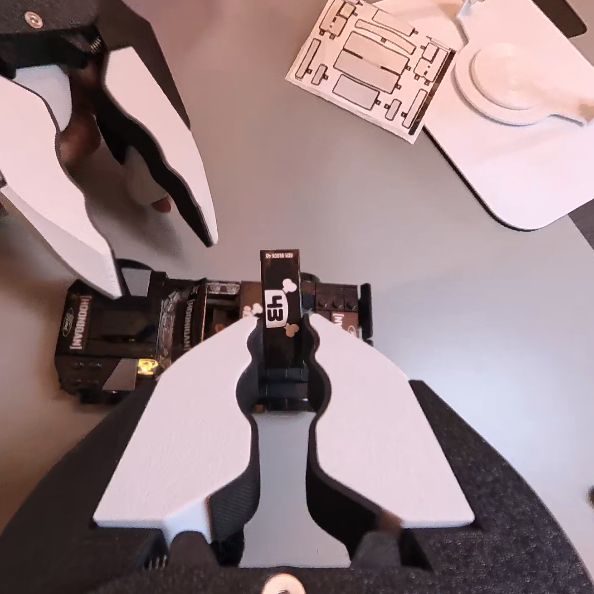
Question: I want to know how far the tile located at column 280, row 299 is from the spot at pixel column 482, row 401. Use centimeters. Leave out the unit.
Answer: 15.3

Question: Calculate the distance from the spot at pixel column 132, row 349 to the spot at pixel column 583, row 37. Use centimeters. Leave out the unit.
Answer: 44.9

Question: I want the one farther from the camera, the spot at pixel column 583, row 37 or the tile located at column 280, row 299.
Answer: spot at pixel column 583, row 37

